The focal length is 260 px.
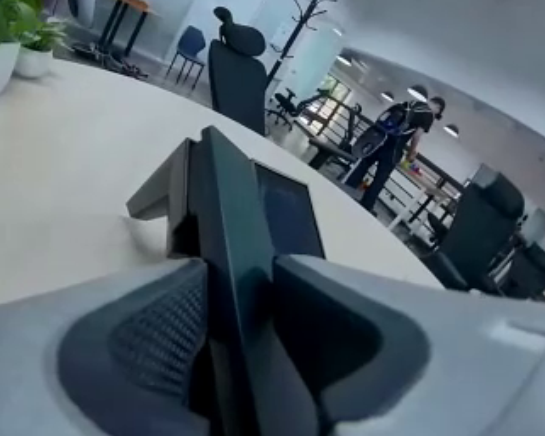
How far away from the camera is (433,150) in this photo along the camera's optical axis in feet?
15.440

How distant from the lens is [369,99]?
5.943 m

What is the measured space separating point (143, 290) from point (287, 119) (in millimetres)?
5172

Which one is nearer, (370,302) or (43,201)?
(370,302)

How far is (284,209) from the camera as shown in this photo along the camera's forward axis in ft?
0.619

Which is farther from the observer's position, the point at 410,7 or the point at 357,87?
the point at 357,87

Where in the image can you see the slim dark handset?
[247, 385]

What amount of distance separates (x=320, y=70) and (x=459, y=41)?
2.780 metres

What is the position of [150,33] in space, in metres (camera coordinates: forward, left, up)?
(2.929, 1.864, 2.742)

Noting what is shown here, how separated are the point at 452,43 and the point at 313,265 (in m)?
5.100

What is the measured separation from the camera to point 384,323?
81 mm

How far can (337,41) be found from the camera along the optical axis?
4505 mm

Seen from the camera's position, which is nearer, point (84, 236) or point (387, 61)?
point (84, 236)

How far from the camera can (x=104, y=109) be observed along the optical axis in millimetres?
286

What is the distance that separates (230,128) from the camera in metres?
0.539

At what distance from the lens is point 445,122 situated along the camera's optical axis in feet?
14.691

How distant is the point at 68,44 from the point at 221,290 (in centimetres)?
326.1

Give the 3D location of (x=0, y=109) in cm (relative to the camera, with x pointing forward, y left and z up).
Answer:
(16.1, 27.6, 8.8)
